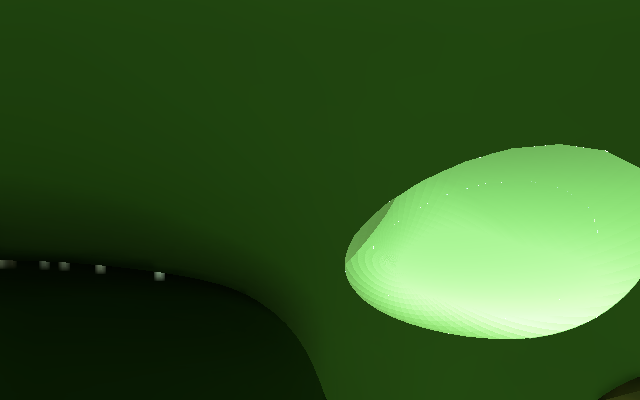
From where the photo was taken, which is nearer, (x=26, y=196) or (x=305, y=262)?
(x=26, y=196)

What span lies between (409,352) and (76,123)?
1.328 ft

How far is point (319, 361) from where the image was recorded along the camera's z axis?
1.163 feet

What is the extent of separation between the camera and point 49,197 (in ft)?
0.379

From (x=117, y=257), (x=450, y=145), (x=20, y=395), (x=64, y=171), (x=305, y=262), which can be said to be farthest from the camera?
(x=305, y=262)

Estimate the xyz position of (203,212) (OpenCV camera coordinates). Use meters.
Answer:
(-0.085, 0.009, 0.174)

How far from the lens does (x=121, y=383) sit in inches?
3.28

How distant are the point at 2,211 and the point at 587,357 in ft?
1.487

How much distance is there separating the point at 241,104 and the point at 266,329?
0.553 ft

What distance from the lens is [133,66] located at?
78 mm

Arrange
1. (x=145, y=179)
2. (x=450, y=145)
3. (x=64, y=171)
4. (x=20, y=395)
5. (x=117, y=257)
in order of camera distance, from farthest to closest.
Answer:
1. (x=117, y=257)
2. (x=450, y=145)
3. (x=145, y=179)
4. (x=64, y=171)
5. (x=20, y=395)

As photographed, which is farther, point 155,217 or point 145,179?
point 155,217

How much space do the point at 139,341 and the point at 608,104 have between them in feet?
0.792

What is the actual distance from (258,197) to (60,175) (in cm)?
10.1

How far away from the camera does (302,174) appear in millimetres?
165

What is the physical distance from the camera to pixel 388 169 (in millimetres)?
170

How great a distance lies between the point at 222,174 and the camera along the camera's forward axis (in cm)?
14.6

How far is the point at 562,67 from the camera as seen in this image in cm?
10.5

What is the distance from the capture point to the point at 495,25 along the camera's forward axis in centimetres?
9.2

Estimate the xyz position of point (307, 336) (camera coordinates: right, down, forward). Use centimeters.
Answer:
(-1.8, 19.8, 34.5)

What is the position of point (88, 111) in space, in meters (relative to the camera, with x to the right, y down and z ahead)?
(-0.085, -0.032, 0.087)

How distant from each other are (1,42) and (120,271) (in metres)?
0.153

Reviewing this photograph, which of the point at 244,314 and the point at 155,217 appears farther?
the point at 244,314
